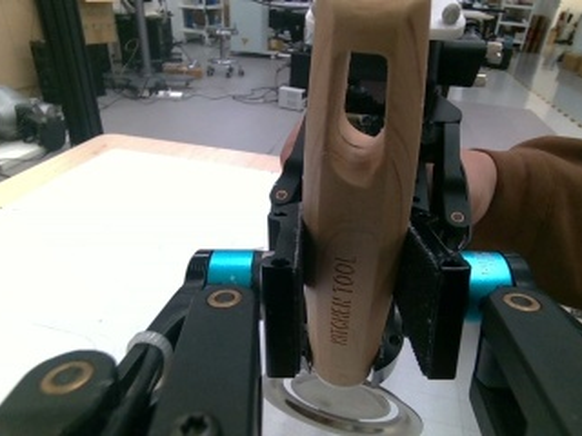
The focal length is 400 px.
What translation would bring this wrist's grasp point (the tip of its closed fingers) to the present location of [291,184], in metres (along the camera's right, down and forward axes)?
(-0.015, -0.023, 0.071)

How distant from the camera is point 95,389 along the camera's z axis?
53 millimetres

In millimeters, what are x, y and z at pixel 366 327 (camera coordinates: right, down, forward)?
(19, 27, 98)

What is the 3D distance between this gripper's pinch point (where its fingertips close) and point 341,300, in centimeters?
2.2

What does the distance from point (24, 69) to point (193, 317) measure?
3484 mm

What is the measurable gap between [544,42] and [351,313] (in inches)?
227.83

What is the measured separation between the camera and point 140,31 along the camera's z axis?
3339 mm

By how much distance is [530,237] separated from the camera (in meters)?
0.25

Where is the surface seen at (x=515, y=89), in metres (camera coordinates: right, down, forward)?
(2.409, -1.376, 4.087)

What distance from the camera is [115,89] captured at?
334.9cm

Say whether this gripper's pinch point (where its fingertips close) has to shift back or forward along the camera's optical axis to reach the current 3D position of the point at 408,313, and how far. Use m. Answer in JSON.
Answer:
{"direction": "back", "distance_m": 0.025}

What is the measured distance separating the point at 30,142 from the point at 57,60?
119.7 centimetres

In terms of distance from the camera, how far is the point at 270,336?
0.266 feet

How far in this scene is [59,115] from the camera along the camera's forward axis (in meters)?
2.22

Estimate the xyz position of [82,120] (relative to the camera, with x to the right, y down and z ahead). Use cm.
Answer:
(-67.5, -31.6, 131.3)

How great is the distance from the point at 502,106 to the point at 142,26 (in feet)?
10.55

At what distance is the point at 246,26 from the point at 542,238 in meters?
5.05

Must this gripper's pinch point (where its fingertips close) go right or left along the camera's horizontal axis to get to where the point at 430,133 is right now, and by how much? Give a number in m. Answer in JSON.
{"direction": "right", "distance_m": 0.048}

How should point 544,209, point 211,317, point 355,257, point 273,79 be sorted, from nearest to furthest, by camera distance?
point 211,317, point 355,257, point 544,209, point 273,79

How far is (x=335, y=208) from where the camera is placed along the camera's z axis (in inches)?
3.36

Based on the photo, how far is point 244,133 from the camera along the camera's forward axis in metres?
2.63

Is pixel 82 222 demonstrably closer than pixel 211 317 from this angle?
No

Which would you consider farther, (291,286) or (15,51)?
(15,51)

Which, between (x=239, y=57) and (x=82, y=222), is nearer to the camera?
(x=82, y=222)

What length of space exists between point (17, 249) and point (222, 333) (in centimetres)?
41.0

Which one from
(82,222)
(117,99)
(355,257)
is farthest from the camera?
(117,99)

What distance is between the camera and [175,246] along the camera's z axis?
0.41 meters
